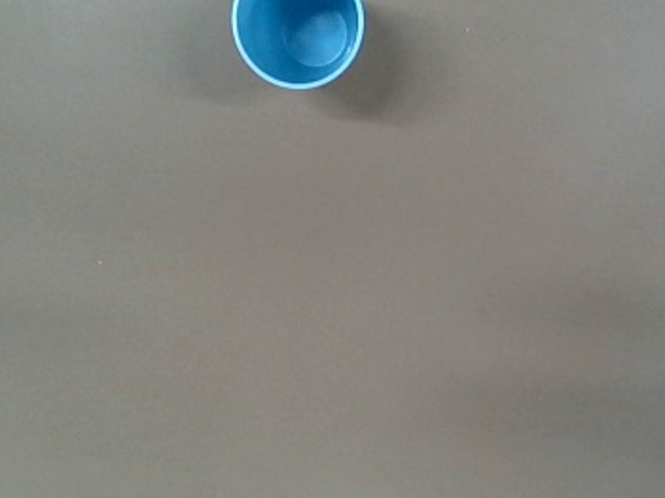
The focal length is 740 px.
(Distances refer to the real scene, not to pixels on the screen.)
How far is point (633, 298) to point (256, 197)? 31.1 cm
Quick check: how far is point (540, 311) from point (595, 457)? 14.2 cm
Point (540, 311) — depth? 58.1 cm
